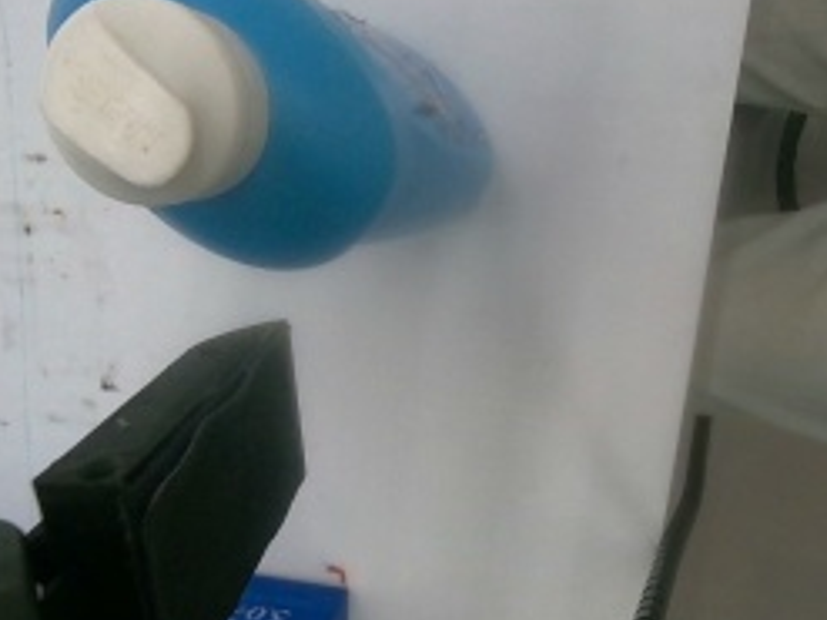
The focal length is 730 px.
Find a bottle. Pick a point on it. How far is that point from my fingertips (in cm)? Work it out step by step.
Where the fingertips would meet: pixel (581, 357), depth ≈ 11.4 cm
Bottle: pixel (246, 115), depth ≈ 11.3 cm
Ahead = object depth - fingertip depth = 11.3 - 11.4 = -0.1 cm
Right of the fingertips ≈ -5.2 cm
Down from the fingertips ≈ -3.8 cm
Straight-line distance = √(ahead² + right² + down²) = √((-0.1)² + (-5.2)² + (-3.8)²) = 6.4 cm
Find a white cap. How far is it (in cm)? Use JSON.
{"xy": [152, 88], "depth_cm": 10.4}
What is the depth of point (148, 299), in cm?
32.0
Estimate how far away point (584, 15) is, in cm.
28.3
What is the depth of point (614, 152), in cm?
29.3
